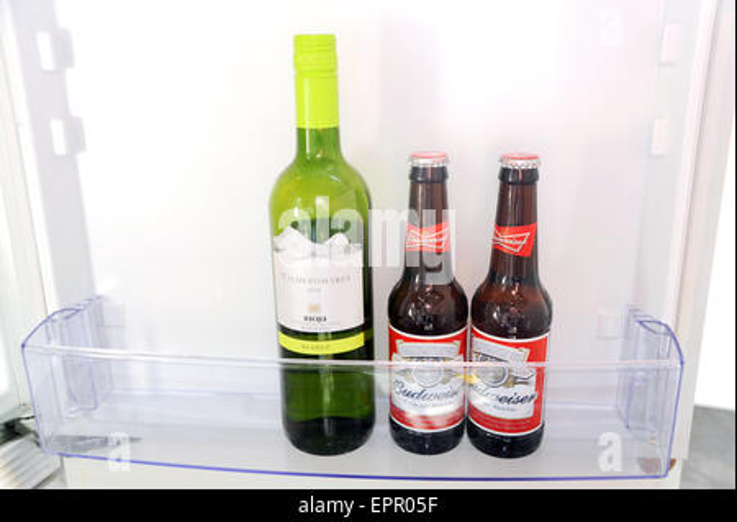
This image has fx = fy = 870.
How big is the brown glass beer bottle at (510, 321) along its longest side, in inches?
8.6
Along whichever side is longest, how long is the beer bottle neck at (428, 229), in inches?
3.3
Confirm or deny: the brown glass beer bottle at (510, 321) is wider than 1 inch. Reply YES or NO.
YES
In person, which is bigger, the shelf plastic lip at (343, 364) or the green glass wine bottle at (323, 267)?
shelf plastic lip
